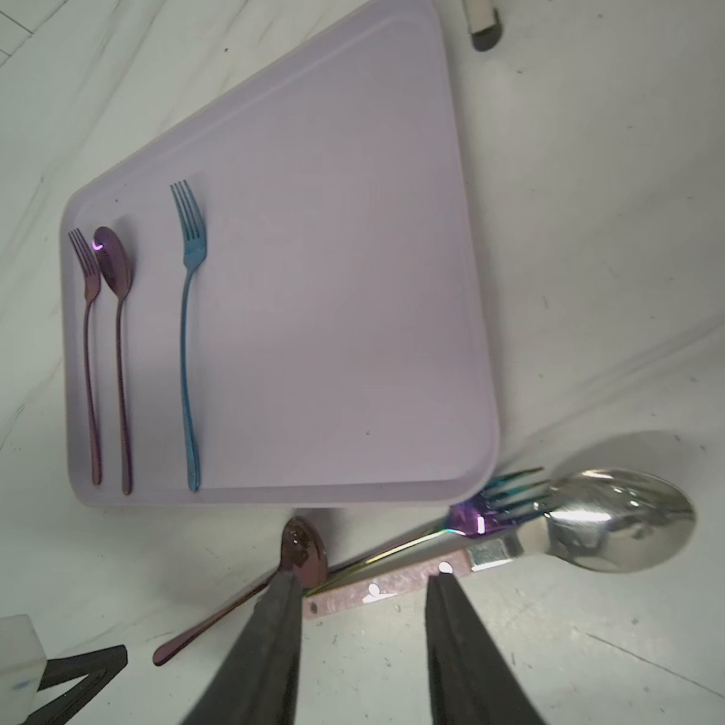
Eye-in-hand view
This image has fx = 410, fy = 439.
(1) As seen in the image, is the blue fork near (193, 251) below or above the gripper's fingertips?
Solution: above
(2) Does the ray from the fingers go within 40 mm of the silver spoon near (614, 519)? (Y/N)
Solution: N
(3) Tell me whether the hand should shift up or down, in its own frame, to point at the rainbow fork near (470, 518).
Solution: down
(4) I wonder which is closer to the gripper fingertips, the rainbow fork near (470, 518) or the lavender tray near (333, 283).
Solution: the rainbow fork
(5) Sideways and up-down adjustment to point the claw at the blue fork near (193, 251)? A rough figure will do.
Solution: left: 138 mm, up: 19 mm
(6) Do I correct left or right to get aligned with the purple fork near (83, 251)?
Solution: left
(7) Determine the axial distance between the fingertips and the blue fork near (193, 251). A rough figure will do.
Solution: approximately 255 mm
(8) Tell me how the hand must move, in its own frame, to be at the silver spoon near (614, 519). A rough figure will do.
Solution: right: 98 mm, down: 37 mm, forward: 58 mm
